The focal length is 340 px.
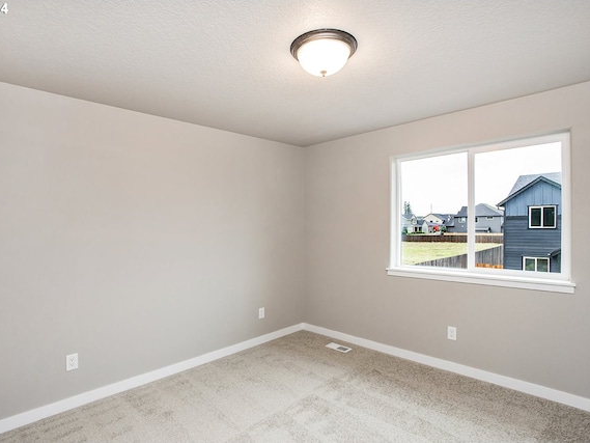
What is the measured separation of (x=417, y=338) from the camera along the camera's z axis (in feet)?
11.1

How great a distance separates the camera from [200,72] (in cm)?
223

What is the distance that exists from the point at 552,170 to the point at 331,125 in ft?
6.46

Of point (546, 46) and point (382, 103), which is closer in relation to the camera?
point (546, 46)

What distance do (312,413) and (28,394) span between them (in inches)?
80.9

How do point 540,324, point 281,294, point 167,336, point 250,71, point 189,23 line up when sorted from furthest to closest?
1. point 281,294
2. point 167,336
3. point 540,324
4. point 250,71
5. point 189,23

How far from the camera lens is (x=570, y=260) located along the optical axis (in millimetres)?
2582

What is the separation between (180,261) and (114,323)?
0.76m

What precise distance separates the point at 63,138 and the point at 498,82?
329cm

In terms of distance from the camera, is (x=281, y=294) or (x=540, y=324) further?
(x=281, y=294)

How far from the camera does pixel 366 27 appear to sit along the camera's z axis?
1733mm

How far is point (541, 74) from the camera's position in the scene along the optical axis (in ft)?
7.60

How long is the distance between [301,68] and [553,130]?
2.06m

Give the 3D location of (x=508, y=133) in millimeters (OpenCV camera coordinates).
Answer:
(1798, -742, 2836)

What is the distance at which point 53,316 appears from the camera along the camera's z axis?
252 centimetres

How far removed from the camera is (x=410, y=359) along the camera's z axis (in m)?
3.43

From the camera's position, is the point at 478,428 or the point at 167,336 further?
the point at 167,336

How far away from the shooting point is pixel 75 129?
2640 millimetres

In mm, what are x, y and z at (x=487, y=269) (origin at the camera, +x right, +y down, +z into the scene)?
(1772, 438, 3096)

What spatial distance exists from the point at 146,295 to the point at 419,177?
297cm

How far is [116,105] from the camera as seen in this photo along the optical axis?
9.22 feet

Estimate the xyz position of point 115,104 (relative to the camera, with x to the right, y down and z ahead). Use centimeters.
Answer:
(-149, -97, 279)

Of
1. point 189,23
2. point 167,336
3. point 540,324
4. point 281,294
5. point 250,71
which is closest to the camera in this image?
point 189,23
